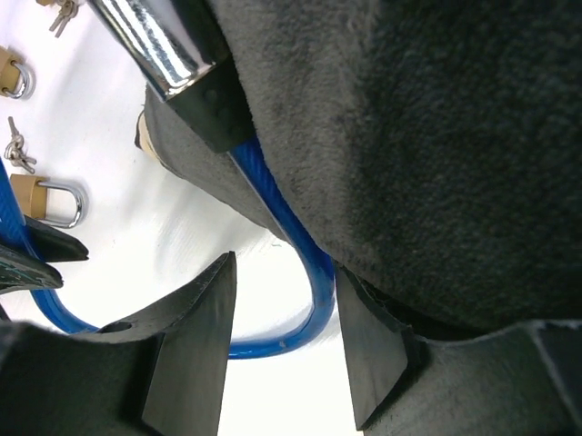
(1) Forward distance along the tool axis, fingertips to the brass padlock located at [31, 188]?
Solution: About 18.1 centimeters.
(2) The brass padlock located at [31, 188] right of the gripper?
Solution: No.
